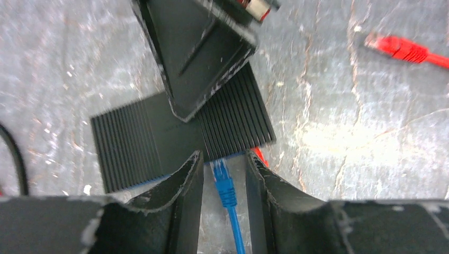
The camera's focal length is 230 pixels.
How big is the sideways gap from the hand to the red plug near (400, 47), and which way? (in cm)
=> 13.1 centimeters right
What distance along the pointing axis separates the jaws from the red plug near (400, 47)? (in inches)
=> about 2.9 inches
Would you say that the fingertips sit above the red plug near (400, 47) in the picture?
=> no
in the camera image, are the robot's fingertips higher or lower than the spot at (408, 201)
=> higher
